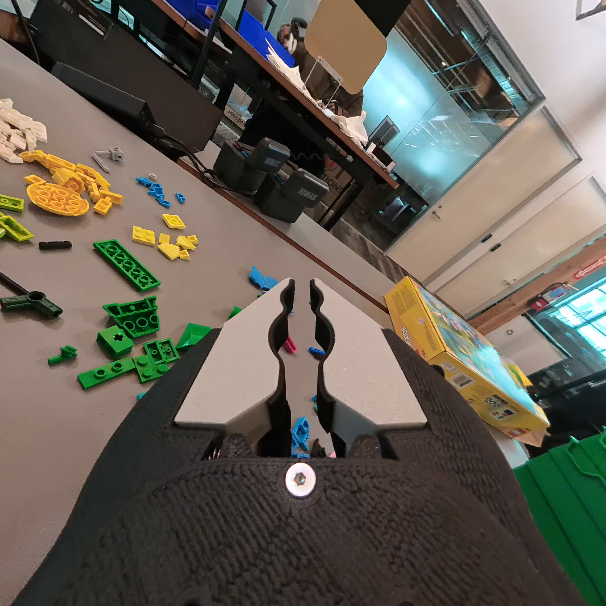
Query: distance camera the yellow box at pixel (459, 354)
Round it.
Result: 34 centimetres
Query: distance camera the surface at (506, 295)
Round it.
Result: 446 centimetres
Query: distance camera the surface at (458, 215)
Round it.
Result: 374 centimetres
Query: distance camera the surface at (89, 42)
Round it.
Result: 36 centimetres
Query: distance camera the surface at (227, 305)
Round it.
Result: 23 centimetres
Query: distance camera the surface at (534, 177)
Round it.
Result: 337 centimetres
